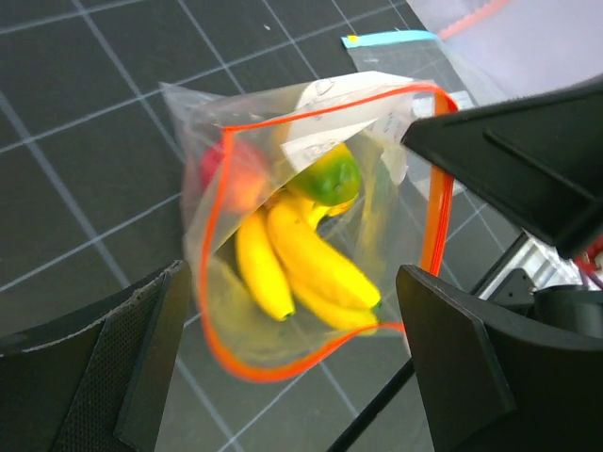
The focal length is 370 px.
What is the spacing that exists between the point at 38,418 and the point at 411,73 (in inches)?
22.77

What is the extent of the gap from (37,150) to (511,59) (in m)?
0.637

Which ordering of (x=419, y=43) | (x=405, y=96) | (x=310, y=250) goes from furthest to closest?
(x=419, y=43) → (x=310, y=250) → (x=405, y=96)

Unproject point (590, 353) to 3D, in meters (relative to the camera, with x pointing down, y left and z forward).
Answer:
(0.018, -0.042, 0.053)

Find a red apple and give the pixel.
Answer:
(231, 173)

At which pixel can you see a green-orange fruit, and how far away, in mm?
(330,178), 289 mm

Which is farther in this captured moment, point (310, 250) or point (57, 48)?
point (57, 48)

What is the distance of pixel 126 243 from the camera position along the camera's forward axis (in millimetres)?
335

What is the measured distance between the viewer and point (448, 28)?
1.957ft

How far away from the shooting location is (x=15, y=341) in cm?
7.3

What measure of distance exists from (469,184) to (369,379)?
292 millimetres

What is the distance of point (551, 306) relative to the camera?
0.358 m

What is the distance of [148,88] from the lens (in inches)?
14.98

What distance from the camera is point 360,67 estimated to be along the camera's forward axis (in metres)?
0.499

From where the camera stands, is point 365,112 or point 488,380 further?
point 365,112

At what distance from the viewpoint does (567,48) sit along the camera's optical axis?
0.503 m

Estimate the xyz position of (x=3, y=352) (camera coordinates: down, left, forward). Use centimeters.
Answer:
(2.1, 5.0, 6.2)

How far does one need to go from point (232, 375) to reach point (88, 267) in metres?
0.159

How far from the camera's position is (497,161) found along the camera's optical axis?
0.506 feet
